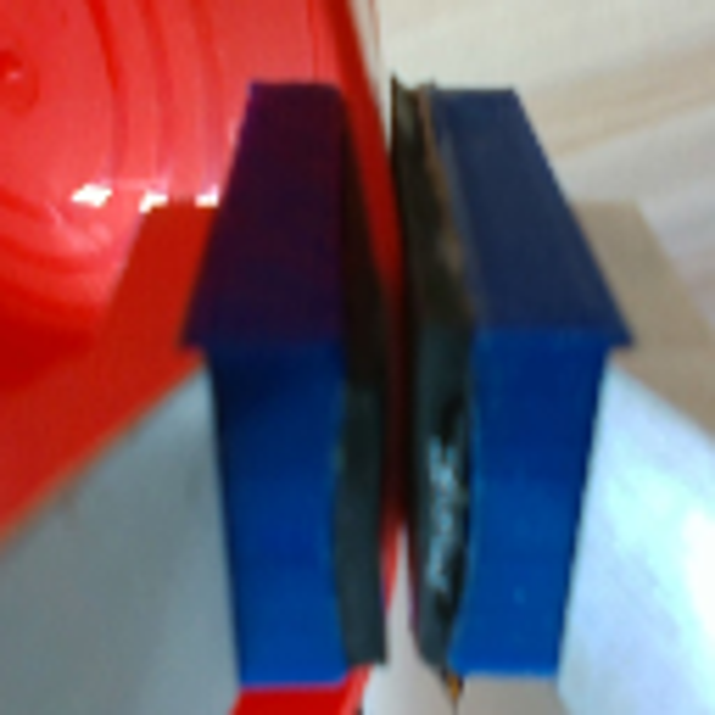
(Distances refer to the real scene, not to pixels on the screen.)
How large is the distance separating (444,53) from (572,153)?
0.236ft

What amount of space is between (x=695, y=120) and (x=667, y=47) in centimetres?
3.3

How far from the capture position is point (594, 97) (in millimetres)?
297

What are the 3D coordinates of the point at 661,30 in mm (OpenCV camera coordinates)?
(123, -99, 282)

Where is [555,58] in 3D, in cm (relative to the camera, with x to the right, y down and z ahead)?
(8.1, -9.2, 28.6)

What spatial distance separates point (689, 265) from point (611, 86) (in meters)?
0.096

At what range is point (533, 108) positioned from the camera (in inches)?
11.74

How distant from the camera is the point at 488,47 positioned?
0.925 feet

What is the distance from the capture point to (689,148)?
313 mm

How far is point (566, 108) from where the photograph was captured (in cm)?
29.9

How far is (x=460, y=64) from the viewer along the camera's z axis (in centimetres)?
28.6

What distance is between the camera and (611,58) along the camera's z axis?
28.7 cm

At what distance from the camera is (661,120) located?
0.304 meters

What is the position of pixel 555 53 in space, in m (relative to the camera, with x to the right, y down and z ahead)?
(0.081, -0.093, 0.285)

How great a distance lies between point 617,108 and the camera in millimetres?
300
